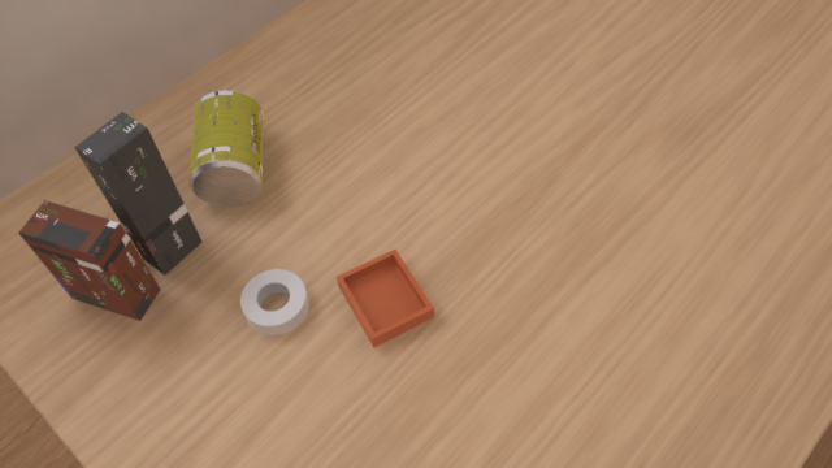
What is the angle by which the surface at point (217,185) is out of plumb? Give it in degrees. 0
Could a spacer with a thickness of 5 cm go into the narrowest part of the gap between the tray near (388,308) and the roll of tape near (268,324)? No.
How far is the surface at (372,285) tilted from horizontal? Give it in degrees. 0
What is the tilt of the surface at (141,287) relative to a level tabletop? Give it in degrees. 90
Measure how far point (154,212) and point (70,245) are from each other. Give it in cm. 8
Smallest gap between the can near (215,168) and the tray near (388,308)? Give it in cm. 14
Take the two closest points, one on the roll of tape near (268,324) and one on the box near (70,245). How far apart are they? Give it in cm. 9
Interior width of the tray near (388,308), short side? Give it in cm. 6
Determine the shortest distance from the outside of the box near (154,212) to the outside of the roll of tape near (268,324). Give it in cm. 9
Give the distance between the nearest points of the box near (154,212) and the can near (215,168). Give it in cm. 3
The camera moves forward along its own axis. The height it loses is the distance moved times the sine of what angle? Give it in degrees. 55
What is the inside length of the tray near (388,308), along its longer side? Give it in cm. 7
